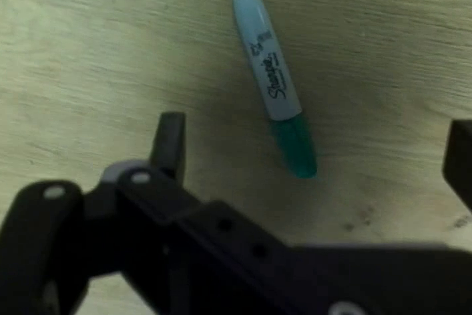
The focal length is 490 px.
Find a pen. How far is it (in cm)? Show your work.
Position in the image: (259, 38)
Endpoints: (259, 90), (291, 79)
Size in pixels = √((291 - 259)² + (90 - 79)²) = 34 px
Actual size ≈ 2.1 cm
Depth = focal length × actual size / size in pixels = 490 × 2.1 / 34 = 30.3 cm
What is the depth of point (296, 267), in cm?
8.0
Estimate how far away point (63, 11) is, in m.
0.30
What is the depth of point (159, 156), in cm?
12.9
